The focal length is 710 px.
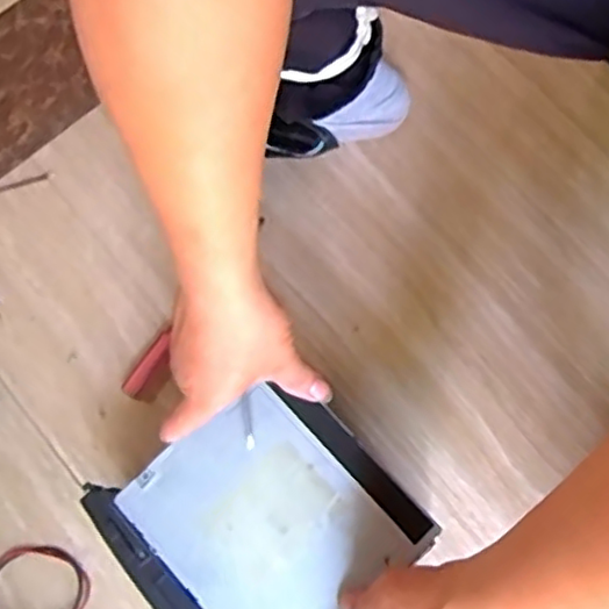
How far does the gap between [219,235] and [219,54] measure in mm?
103

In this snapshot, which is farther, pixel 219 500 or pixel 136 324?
pixel 136 324

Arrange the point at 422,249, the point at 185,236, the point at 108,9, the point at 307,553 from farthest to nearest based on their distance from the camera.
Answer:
1. the point at 422,249
2. the point at 307,553
3. the point at 185,236
4. the point at 108,9

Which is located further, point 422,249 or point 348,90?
point 422,249

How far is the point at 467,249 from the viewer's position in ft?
2.100

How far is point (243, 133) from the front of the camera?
0.340 metres

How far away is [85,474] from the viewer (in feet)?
2.143

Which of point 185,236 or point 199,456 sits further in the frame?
point 199,456

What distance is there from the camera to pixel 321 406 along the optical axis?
1.647 ft

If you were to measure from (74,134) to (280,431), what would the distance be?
41.1 cm

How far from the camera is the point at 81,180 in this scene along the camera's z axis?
737 mm

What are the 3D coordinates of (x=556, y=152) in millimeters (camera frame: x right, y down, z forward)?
(242, -146, 658)

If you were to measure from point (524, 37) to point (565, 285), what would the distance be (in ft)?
0.987

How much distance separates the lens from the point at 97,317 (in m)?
0.702

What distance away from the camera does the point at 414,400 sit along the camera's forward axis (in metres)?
0.618

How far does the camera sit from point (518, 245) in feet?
2.087

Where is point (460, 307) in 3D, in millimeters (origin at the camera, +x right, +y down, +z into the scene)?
(142, 2, 628)

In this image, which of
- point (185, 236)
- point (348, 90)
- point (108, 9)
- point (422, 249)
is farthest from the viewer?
point (422, 249)

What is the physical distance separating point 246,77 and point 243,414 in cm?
25.9

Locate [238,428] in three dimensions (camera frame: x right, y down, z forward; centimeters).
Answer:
(-4.5, 8.8, 50.9)

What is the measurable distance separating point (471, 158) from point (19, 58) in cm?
46.7

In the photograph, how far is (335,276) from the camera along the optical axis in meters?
0.664

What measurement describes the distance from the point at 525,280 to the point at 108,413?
39.4 cm
